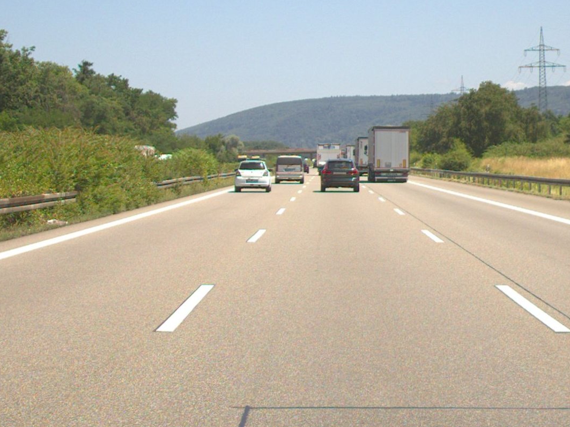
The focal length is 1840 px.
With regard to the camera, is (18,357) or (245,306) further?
(245,306)

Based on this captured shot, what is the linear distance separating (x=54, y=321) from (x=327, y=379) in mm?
4975

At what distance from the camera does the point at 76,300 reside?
19.6 m

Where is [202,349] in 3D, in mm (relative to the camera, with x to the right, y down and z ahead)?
(-655, 1079, 14761)

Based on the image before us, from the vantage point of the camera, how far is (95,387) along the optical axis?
12.3 m

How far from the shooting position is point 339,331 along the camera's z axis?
16.2m

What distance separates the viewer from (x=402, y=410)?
11.2 meters

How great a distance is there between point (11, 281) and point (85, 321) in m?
5.80

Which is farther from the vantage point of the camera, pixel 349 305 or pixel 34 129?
pixel 34 129

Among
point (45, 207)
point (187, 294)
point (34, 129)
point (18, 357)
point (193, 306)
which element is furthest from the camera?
point (34, 129)

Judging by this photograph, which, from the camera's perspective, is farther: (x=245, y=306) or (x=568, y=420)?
(x=245, y=306)

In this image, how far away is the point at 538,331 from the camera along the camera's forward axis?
16.2m

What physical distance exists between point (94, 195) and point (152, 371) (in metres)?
34.6

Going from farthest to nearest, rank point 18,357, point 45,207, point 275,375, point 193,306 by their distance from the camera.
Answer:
point 45,207
point 193,306
point 18,357
point 275,375

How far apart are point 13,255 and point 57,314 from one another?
1052cm

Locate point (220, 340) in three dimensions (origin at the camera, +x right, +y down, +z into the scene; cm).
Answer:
(-54, 106, 1550)

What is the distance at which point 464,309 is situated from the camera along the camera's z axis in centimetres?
1853

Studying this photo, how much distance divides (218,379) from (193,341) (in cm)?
255

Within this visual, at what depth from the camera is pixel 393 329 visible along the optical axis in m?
16.5

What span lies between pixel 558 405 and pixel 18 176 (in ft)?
89.6

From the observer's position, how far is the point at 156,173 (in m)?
58.2

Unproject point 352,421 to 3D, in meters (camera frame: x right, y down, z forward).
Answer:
(0.39, 1.20, 10.67)

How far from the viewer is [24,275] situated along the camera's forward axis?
23696mm
